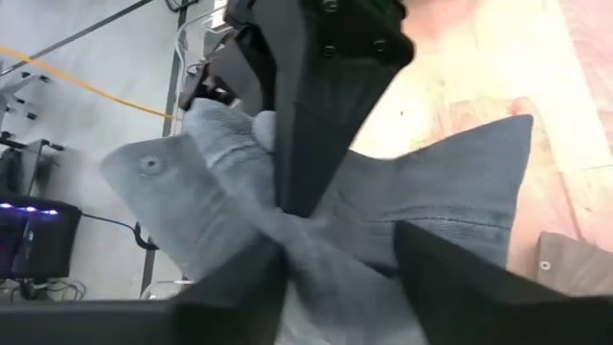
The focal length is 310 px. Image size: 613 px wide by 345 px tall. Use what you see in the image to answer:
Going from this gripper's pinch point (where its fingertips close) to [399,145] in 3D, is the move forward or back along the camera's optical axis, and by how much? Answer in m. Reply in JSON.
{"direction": "forward", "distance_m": 0.311}

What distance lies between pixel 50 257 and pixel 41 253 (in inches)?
1.93

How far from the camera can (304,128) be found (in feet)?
0.317

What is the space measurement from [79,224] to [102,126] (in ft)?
2.377

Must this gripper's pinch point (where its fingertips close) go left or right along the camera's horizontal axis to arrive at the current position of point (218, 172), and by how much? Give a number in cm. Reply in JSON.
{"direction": "left", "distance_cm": 4.0}

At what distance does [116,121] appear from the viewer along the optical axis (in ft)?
7.324

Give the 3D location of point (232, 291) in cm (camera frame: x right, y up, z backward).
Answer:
(-1.5, -2.3, -6.1)

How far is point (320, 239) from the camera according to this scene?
9.9cm

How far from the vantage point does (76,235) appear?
2.037 m

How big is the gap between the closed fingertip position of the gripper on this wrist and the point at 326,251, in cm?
1.3

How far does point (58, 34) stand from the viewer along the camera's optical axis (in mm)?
3081

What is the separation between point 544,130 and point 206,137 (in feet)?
1.279

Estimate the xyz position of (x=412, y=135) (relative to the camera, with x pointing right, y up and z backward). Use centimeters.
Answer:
(13.9, 5.3, -41.7)

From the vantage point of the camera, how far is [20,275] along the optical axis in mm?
1730

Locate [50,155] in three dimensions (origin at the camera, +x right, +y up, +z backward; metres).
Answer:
(-2.000, 0.152, -2.371)

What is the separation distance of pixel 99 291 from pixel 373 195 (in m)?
2.194

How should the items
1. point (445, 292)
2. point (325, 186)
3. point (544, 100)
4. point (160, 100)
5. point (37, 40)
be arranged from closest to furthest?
1. point (445, 292)
2. point (325, 186)
3. point (544, 100)
4. point (160, 100)
5. point (37, 40)

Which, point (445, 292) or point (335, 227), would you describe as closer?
point (445, 292)

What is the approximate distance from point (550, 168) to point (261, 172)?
0.364 meters

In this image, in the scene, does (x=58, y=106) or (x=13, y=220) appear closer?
(x=13, y=220)

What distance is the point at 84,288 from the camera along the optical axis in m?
1.842

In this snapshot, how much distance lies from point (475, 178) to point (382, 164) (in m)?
0.031

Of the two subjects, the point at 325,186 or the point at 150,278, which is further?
the point at 150,278

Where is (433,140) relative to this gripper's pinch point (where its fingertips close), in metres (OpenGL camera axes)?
(0.151, 0.064, -0.292)

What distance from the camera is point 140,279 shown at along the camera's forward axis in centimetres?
167.8

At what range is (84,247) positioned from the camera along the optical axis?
6.435 ft

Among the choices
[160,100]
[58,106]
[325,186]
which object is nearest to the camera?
[325,186]
